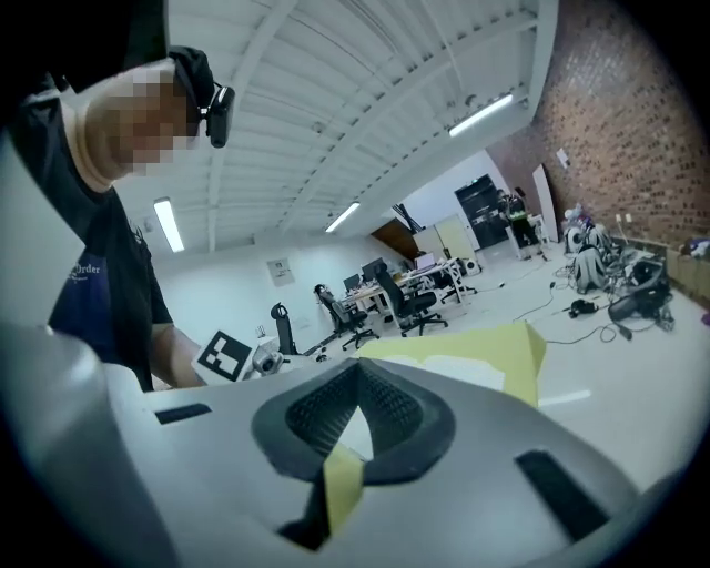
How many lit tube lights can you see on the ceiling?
There are three lit tube lights on the ceiling.

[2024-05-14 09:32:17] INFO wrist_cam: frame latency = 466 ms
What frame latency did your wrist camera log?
466 ms

what depth is the spot at (306, 227) at
Report lengths in m. Leave out the unit.
4.37

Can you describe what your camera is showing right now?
A wide fisheye view of a large white room with desks, office chairs and a brick wall, with a person in a dark shirt and cap close by on the left and a gripper in the foreground.

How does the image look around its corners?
Black, with curved fisheye edges.

